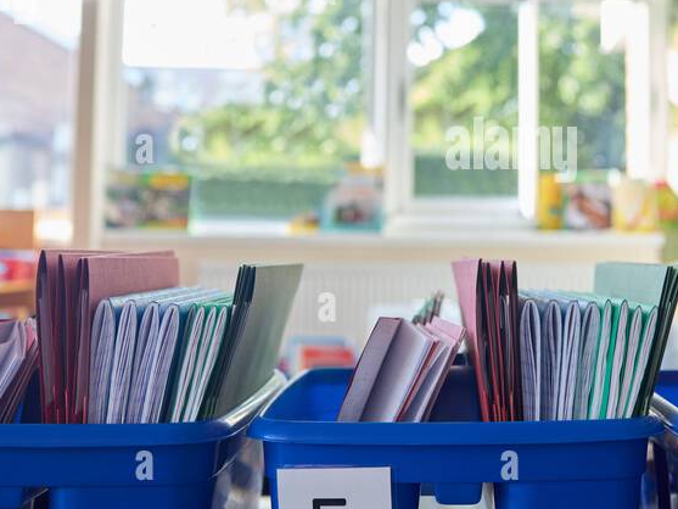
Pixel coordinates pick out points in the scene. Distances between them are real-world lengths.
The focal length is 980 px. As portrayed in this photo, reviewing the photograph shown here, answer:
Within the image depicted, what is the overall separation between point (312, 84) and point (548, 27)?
1.18 metres

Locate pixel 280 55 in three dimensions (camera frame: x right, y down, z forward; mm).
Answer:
(-271, -965, 4805)

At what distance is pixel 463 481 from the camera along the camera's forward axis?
0.71 meters

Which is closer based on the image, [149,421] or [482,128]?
[149,421]

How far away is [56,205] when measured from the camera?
5.00 metres

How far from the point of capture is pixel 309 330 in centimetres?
458

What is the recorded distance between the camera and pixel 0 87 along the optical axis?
5.09 metres

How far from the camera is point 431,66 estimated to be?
4718 mm

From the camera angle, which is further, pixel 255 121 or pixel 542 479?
pixel 255 121

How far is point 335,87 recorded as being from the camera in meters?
4.79

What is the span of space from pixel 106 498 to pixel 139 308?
0.14 metres

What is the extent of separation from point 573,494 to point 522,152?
404 centimetres

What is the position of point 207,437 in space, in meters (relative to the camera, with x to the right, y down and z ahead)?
(-0.09, 0.13, 0.74)

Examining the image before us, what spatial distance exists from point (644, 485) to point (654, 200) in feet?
12.0

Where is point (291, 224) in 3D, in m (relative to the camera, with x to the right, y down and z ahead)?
(-0.21, -0.14, 4.73)

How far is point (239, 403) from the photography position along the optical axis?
2.93ft

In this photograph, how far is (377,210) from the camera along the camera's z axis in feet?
15.2

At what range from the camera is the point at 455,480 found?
71 centimetres

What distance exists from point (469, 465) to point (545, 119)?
4046mm

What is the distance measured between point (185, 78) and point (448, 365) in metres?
4.28

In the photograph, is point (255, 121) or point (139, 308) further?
point (255, 121)
